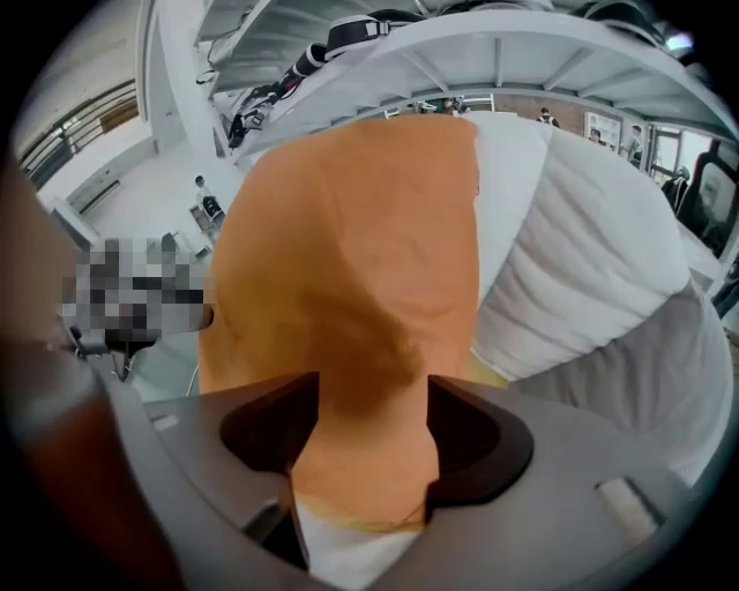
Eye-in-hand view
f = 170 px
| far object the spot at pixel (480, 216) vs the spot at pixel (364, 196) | spot at pixel (480, 216) |
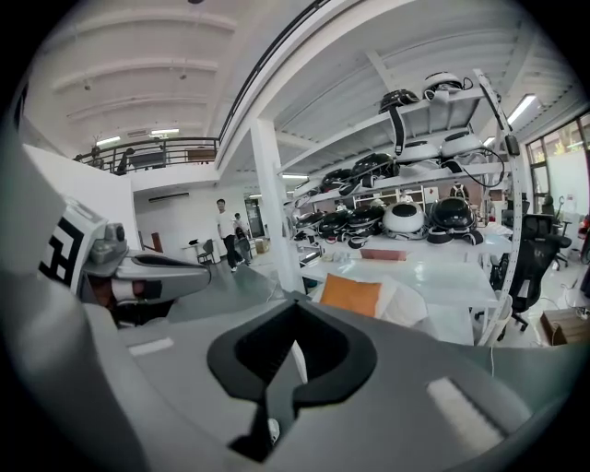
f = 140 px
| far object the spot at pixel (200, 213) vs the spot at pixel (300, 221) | spot at pixel (200, 213) |
